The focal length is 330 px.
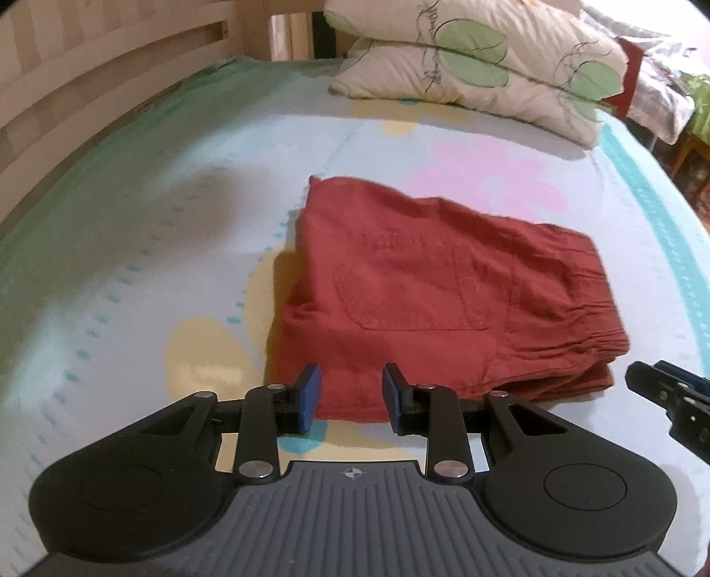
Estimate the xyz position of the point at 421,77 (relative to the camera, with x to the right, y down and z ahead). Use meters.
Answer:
(0.121, -0.407, 0.508)

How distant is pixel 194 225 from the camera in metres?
0.378

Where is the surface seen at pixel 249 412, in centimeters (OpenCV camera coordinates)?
(-2.9, 3.1, 8.5)

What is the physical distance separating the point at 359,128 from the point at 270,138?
0.150 meters

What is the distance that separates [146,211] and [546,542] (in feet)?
1.706

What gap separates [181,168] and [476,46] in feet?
1.777

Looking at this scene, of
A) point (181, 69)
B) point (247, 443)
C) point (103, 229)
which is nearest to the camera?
point (247, 443)

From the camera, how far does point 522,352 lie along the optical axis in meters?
0.232

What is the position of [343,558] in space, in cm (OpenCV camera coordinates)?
(-0.2, 4.1, 4.0)

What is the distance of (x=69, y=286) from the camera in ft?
1.058

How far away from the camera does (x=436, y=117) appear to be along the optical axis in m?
0.534

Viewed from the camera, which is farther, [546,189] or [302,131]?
[302,131]

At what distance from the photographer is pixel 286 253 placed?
1.144ft

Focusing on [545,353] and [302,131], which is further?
[302,131]

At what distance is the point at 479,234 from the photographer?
0.296 m

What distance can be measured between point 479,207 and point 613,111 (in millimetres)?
861

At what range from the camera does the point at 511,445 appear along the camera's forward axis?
0.220ft

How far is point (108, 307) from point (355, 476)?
375mm

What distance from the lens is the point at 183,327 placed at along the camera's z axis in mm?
296

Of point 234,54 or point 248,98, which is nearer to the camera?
point 248,98

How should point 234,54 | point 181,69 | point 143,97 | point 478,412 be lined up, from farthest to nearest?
point 234,54 > point 181,69 > point 143,97 > point 478,412

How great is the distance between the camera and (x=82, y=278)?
1.083 feet

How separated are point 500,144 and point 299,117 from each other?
0.360 m
